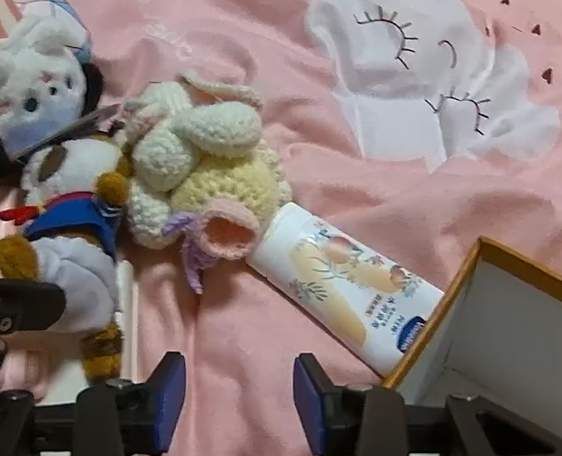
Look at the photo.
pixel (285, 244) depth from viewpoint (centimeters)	25.0
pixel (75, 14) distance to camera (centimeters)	28.2
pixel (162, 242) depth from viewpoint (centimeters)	23.9
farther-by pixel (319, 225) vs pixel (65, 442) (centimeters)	17.6
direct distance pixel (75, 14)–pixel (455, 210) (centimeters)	27.0
